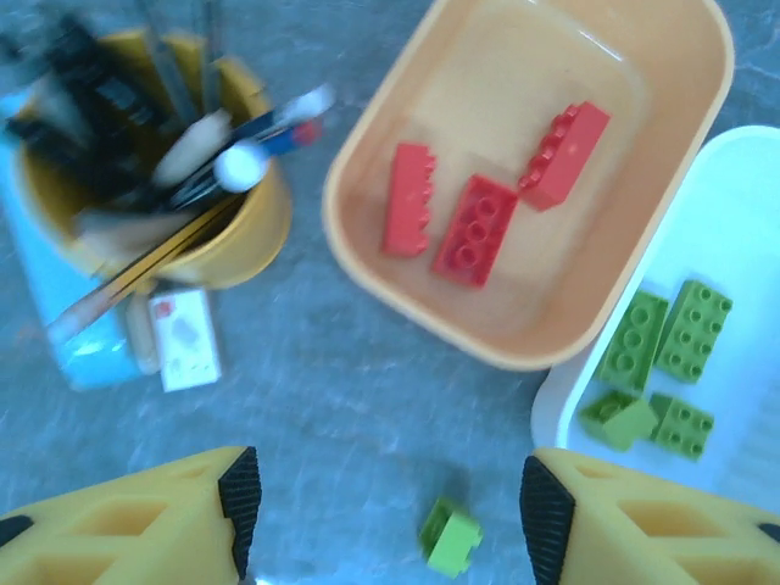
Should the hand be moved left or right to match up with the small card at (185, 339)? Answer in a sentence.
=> To reach the small card at (185, 339), the hand has to go left.
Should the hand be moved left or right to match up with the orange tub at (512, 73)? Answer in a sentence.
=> To reach the orange tub at (512, 73), the hand has to go right.
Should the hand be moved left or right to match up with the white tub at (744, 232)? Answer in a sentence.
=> To reach the white tub at (744, 232), the hand has to go right.
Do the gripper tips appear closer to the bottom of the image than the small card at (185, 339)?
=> Yes.
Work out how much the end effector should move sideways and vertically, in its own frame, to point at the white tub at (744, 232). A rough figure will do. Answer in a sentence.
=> In the end effector's frame, pointing the fingers straight at the white tub at (744, 232) calls for a shift of 24 centimeters right and 3 centimeters down.
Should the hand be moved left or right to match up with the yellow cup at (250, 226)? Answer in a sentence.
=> To reach the yellow cup at (250, 226), the hand has to go left.
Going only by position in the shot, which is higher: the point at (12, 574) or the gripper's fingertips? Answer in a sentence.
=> The gripper's fingertips are higher in the shot.
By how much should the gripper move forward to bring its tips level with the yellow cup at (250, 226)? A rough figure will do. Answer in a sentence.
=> In the gripper's forward direction, the gap from the tips to the yellow cup at (250, 226) measures 13 centimeters.
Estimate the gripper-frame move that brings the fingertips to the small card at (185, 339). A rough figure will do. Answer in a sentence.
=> In the tool frame, the offset from the fingertips to the small card at (185, 339) is 12 centimeters left, 7 centimeters down and 17 centimeters forward.
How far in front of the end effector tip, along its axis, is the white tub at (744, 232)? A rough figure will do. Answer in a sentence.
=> Along the tool axis, the white tub at (744, 232) sits beyond the tool tip by 25 centimeters.
